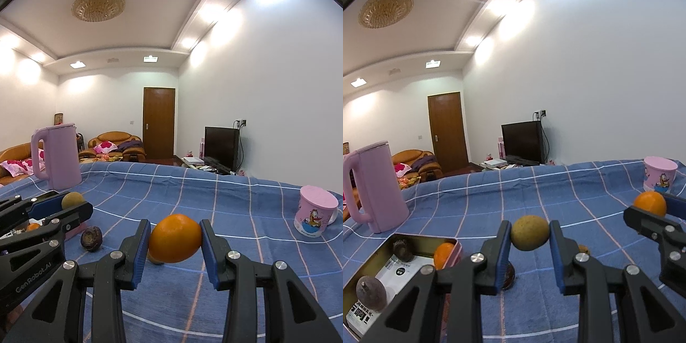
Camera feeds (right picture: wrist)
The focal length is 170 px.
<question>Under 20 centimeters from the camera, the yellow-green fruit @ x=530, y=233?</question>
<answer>Yes</answer>
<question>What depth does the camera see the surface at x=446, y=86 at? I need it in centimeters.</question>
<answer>381.8 centimeters</answer>
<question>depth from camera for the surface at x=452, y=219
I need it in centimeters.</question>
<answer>35.5 centimeters</answer>
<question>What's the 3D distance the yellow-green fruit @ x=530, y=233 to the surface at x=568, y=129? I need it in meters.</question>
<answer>1.511 meters</answer>
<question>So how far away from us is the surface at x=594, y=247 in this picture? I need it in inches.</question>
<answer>8.5 inches</answer>
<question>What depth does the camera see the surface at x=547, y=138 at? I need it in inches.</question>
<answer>68.4 inches</answer>
